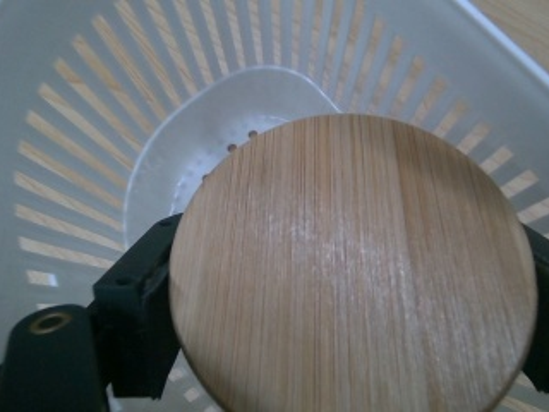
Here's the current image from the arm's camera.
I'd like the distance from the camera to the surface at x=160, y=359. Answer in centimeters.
7.2
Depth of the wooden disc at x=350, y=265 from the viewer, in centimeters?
6.5
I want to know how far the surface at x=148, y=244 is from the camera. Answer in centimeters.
8.0
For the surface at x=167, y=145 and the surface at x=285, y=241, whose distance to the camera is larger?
surface at x=167, y=145
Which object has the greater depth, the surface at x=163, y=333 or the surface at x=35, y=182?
surface at x=35, y=182
